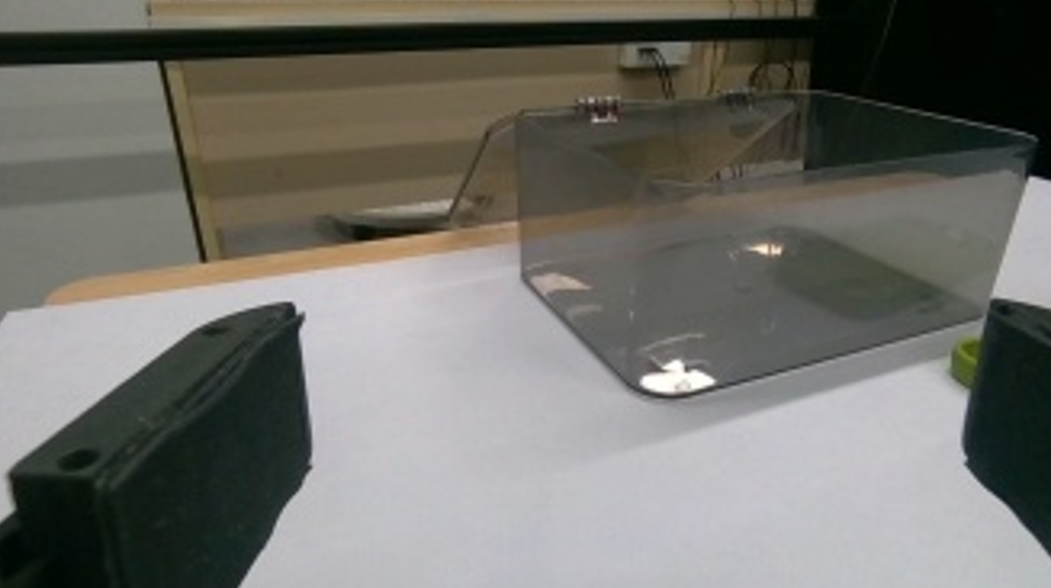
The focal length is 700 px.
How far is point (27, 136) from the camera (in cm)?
116.7
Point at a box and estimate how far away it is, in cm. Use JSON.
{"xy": [766, 232], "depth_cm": 28.8}
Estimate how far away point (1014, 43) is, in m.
1.381
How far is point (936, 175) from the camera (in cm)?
31.6
